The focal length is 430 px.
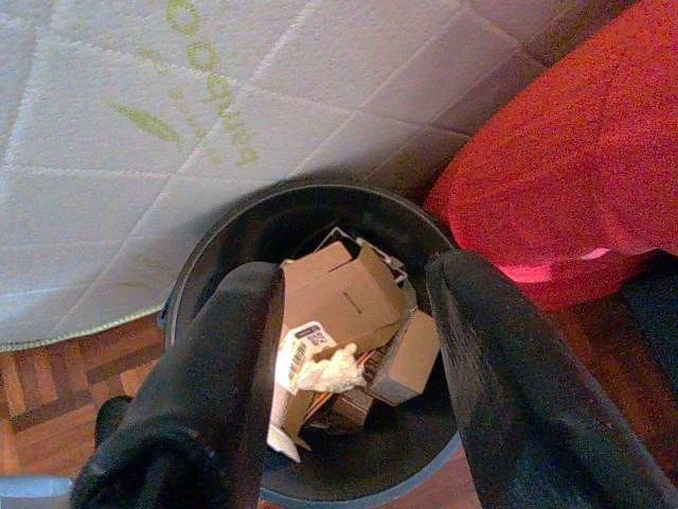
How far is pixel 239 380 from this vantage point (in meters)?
0.061

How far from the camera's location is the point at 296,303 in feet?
1.456

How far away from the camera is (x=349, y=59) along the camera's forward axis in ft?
0.829

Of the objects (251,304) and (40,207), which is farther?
(40,207)

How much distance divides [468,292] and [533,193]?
200mm

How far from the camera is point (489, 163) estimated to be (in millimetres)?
283

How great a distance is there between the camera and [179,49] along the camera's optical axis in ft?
0.652

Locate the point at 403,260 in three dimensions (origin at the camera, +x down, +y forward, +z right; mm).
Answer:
(8, 448, 70)

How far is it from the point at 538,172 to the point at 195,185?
23.6 cm

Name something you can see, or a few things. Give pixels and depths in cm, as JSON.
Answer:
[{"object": "barcode label", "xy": [301, 345], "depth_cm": 46.1}, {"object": "red cushion", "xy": [571, 159], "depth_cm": 21.9}, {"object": "parquet floor", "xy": [53, 393], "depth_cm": 60.4}, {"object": "dark round bin", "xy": [200, 275], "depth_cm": 37.0}, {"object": "crumpled white scrap", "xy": [327, 371], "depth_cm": 45.3}]

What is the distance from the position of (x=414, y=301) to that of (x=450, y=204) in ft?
0.483

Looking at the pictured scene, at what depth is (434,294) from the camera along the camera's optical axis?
9.5cm

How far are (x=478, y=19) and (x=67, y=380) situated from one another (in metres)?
0.678

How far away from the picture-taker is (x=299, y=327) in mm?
458

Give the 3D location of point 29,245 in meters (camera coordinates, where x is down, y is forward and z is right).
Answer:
(-0.006, 0.307, -0.227)

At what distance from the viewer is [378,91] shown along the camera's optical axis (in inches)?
11.69

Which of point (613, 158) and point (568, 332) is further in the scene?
point (568, 332)

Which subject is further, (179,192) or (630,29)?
(179,192)
